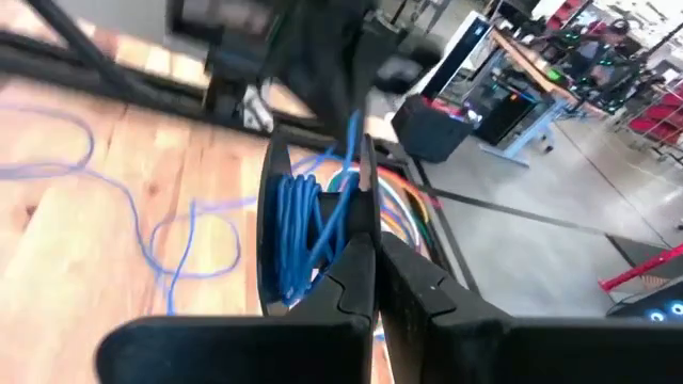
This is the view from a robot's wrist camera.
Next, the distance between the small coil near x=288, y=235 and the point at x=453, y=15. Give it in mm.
5212 mm.

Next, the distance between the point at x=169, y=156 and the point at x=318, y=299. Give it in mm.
485 mm.

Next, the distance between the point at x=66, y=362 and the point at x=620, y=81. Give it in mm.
3776 mm.

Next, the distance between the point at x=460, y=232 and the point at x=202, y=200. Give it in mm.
1879 mm.

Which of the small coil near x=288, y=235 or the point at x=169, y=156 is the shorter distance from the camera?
The small coil near x=288, y=235.

